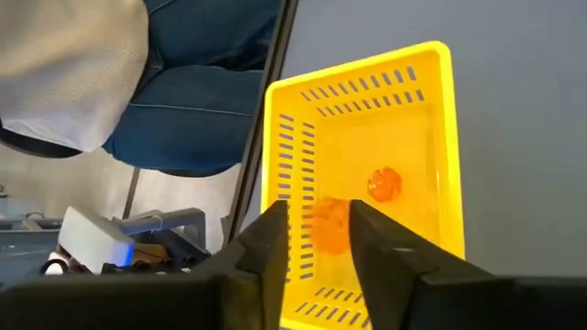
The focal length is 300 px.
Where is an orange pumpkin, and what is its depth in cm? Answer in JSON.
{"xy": [332, 225], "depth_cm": 21.8}
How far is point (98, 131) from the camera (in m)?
0.548
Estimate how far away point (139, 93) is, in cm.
55.7
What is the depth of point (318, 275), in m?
0.213
